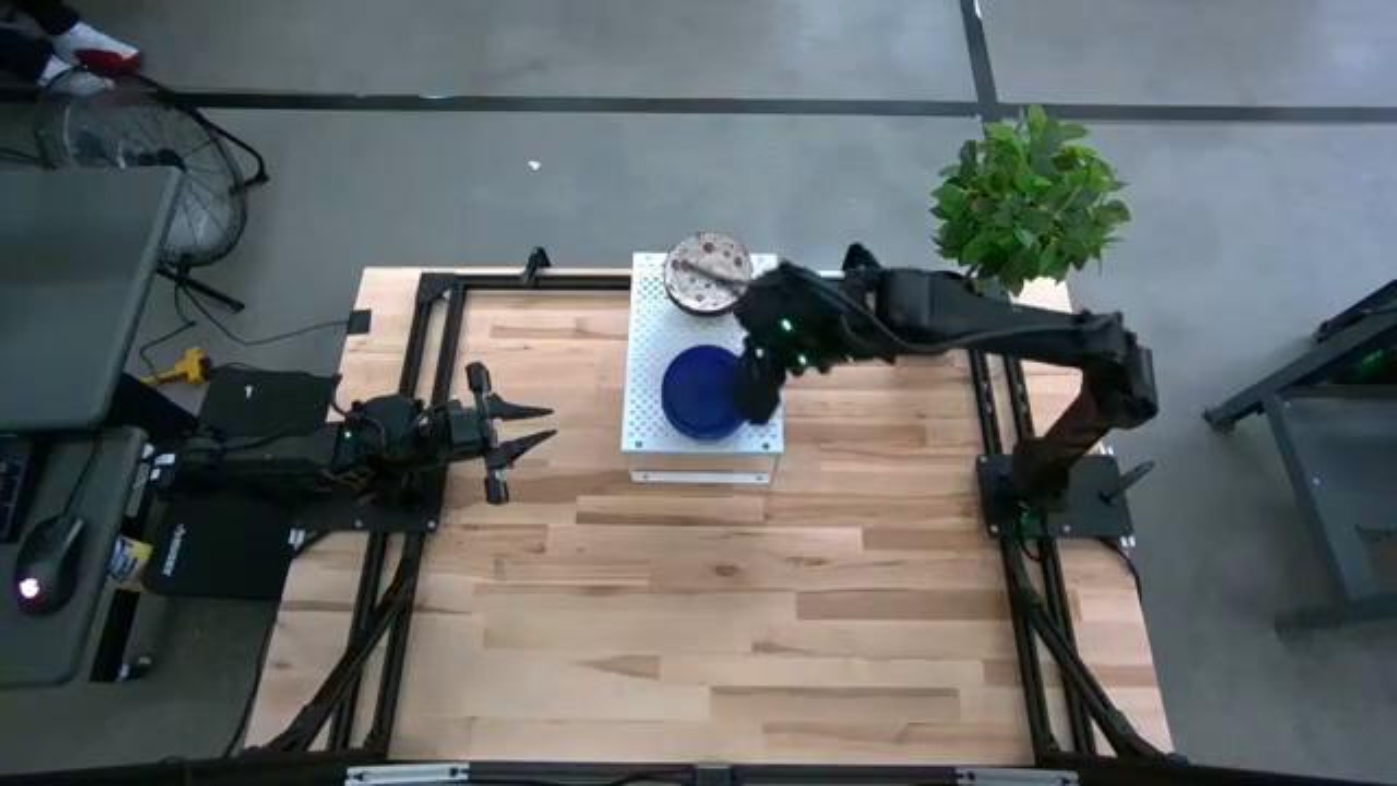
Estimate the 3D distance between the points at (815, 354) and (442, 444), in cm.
47.6
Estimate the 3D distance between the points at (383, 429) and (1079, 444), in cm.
79.6
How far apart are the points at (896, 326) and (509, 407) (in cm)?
50.5
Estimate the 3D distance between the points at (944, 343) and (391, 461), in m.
0.654
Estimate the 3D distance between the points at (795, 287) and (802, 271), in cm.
1.5
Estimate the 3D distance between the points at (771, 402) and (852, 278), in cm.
16.0
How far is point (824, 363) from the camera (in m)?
0.705
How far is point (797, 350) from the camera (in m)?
0.710
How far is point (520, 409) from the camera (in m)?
0.896
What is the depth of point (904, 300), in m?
0.616
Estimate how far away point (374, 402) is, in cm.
80.1
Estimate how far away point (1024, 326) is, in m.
0.627
